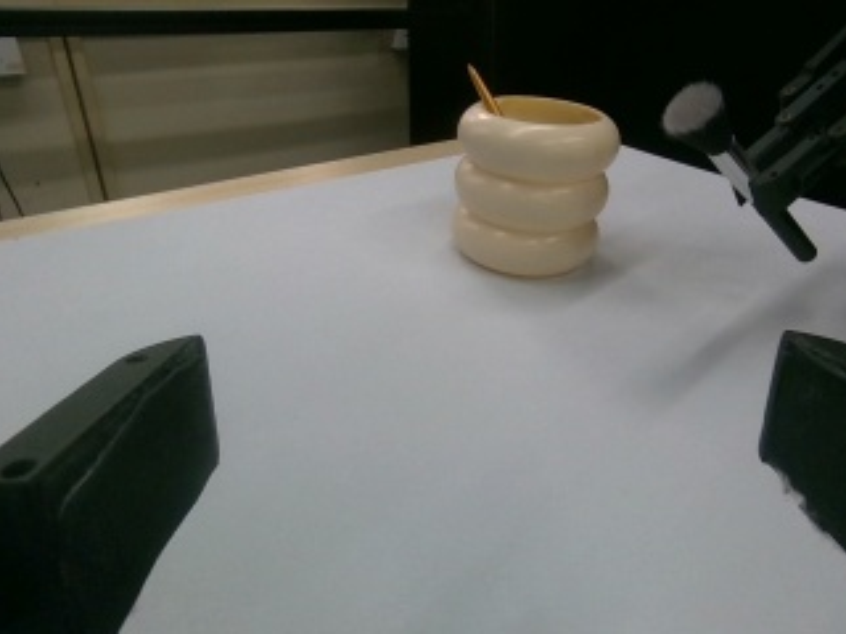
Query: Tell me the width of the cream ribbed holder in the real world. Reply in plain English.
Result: 9 cm
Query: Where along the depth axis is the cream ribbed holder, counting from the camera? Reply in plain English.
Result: Roughly 33 cm from the viewpoint.
